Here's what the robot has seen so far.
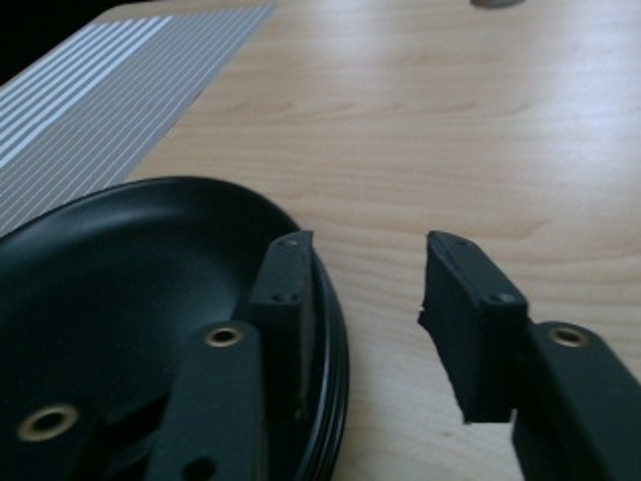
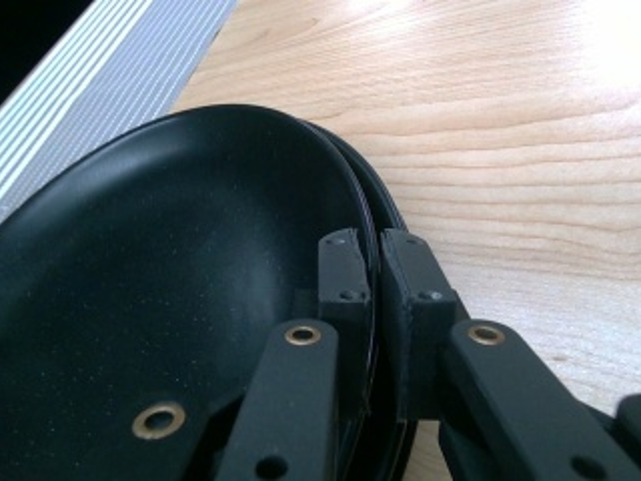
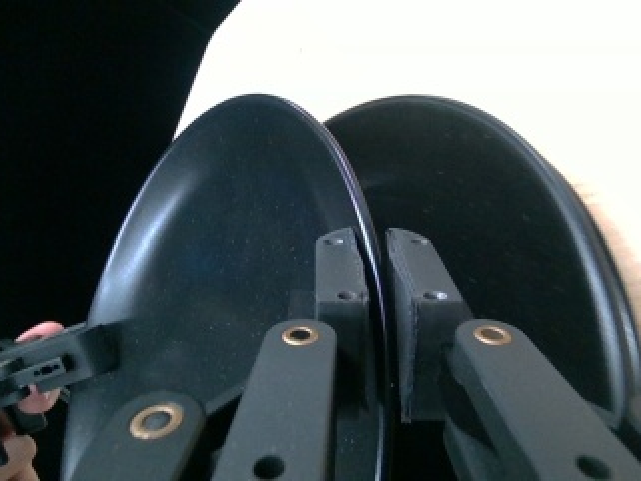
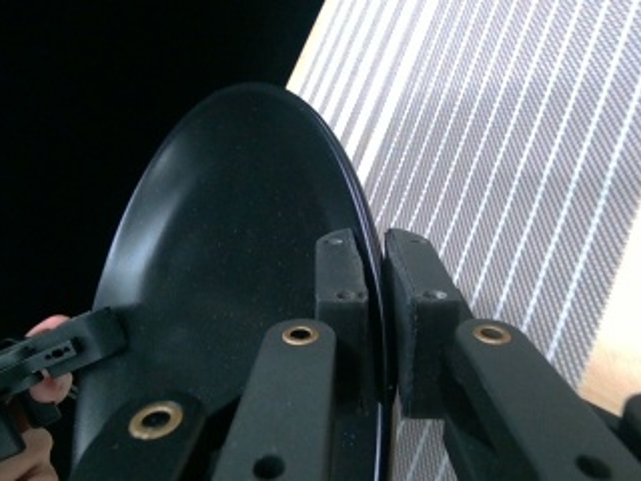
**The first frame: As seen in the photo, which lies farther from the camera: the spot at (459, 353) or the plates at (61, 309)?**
the plates at (61, 309)

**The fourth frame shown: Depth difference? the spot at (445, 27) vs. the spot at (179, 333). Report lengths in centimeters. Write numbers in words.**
seven centimetres

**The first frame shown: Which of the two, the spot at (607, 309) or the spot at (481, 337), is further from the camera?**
the spot at (607, 309)

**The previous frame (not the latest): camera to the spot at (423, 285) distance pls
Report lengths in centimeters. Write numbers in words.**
eight centimetres

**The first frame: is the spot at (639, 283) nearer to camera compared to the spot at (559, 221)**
yes

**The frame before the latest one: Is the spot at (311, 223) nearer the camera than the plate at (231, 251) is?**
yes

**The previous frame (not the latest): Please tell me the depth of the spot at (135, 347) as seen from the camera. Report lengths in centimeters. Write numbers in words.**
twenty-three centimetres

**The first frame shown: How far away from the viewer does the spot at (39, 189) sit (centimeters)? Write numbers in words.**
thirty-five centimetres

